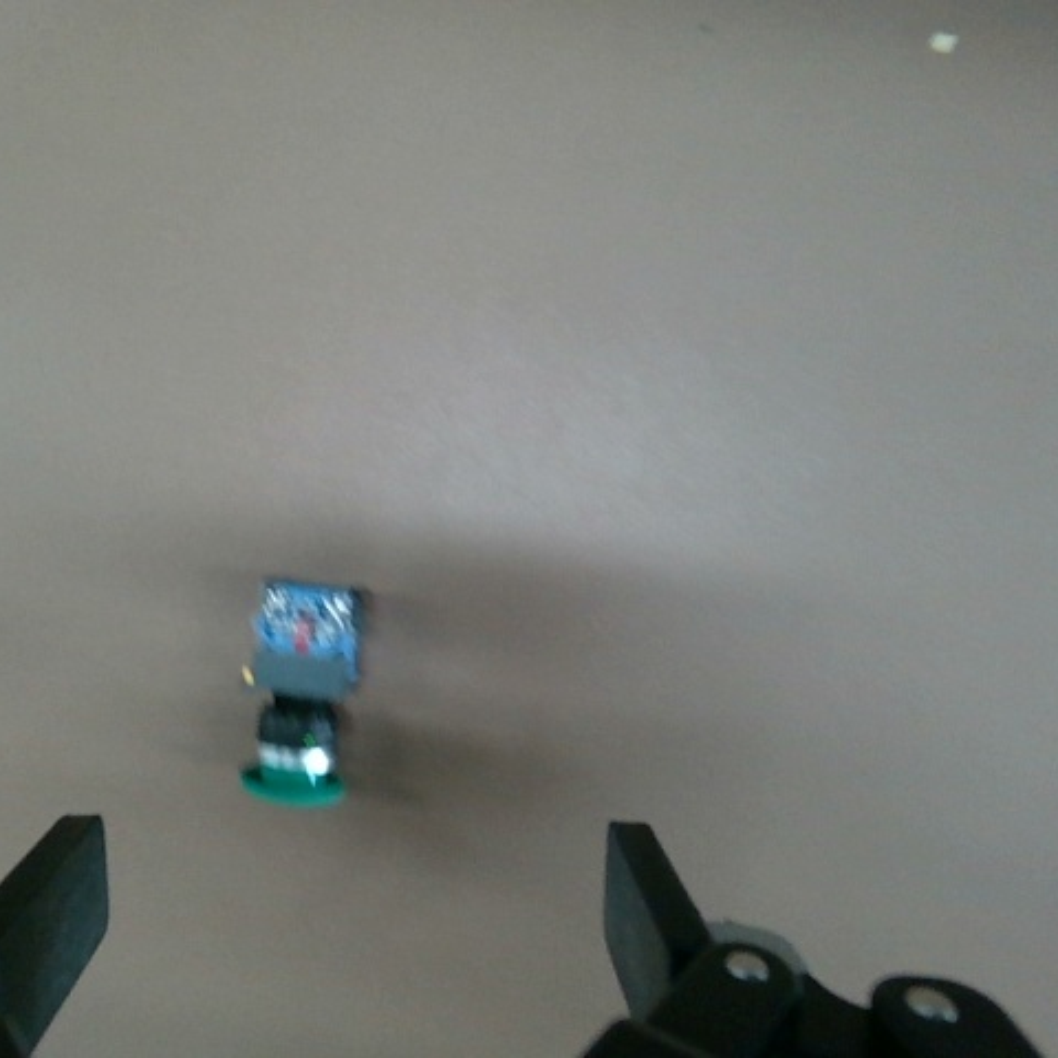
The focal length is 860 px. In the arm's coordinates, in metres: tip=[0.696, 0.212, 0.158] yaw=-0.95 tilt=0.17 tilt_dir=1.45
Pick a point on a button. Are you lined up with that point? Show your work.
Button: pixel (305, 704)
Where the gripper would land: (442, 689)
Offset right in the picture ≈ -0.047 m
Offset up in the picture ≈ -0.001 m
Picture right, in the arm's axes = (cos(yaw), sin(yaw)) = (cos(-0.95), sin(-0.95)) = (0.582, -0.813)
Picture up, in the arm's axes = (-sin(yaw), cos(yaw)) = (0.813, 0.582)
Move = offset right × picture right + offset up × picture up = -0.047 × (0.582, -0.813) + (-0.001) × (0.813, 0.582) = (-0.028, 0.038) m
Target = tip + move = (0.696, 0.212) + (-0.028, 0.038) = (0.668, 0.250) m
Distance to move = √((-0.028)² + 0.038²) = 0.047 m
Lined up (within 0.02 m)? 0.047 ≥ 0.02, so no
